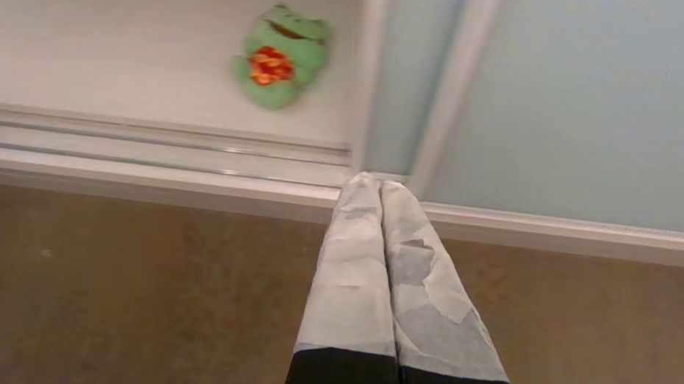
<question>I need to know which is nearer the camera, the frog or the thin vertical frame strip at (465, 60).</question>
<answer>The thin vertical frame strip.</answer>
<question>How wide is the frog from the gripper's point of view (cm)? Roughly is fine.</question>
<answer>Roughly 13cm.</answer>
